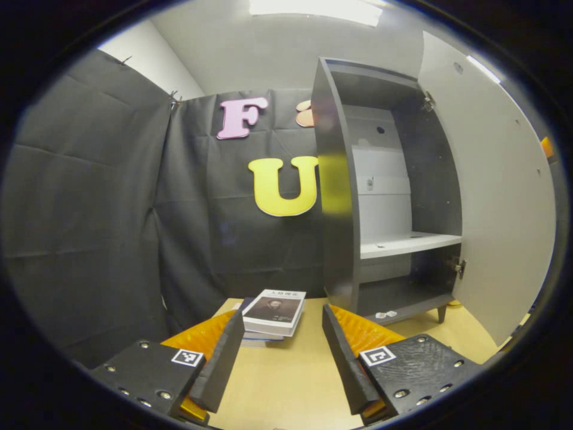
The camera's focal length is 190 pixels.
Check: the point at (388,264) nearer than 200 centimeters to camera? Yes.
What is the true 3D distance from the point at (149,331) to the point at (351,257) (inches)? Straight line: 38.5 inches.
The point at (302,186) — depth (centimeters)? Roughly 93.4 centimeters.
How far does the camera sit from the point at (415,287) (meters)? About 0.525 meters.
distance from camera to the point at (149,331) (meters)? The point at (149,331) sits about 0.568 meters away.
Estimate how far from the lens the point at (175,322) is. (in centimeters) Its depth is about 80.3 centimeters.
